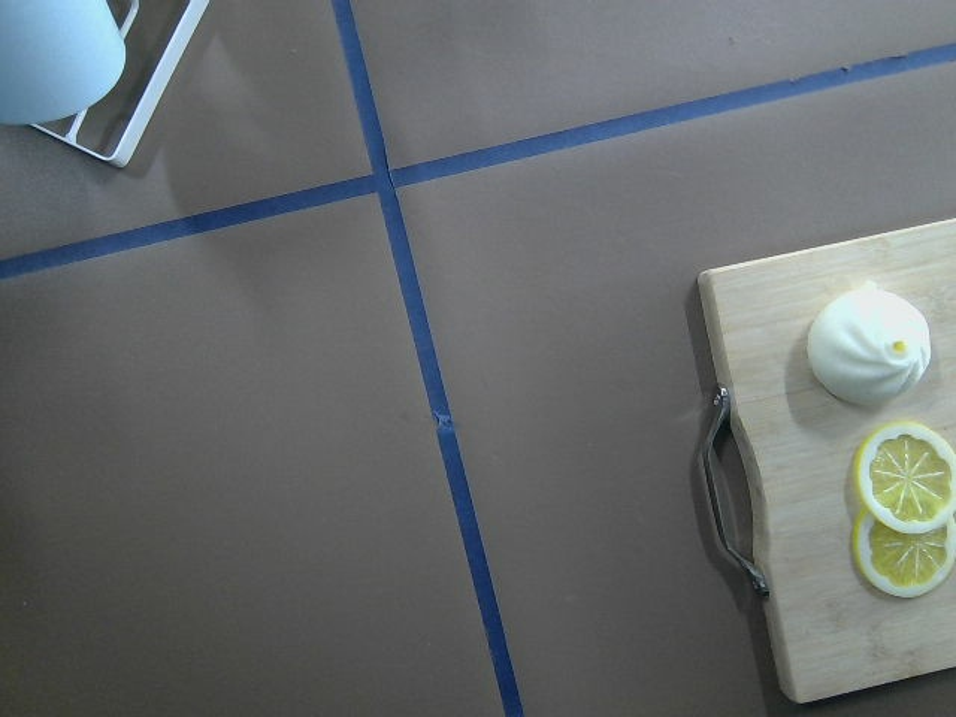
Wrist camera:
Input: What's the actual width across the white bun at 870,344?
Output: 0.059 metres
Input: I want to know how far the white bun at 870,344 is from the camera.
Output: 0.340 metres
